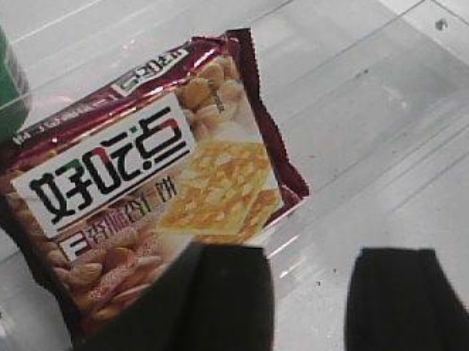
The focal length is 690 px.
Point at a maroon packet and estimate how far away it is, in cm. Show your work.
Location: (166, 159)
Edges: (22, 253), (263, 107)
Span in the image = √((263 − 22)² + (253 − 107)²) = 282 px
Real span ≈ 13.5 cm
Depth = focal length × real span ÷ span in the image = 690 × 13.5 ÷ 282 = 33.0 cm
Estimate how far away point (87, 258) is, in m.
0.327
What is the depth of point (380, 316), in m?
0.093
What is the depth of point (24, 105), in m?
0.318
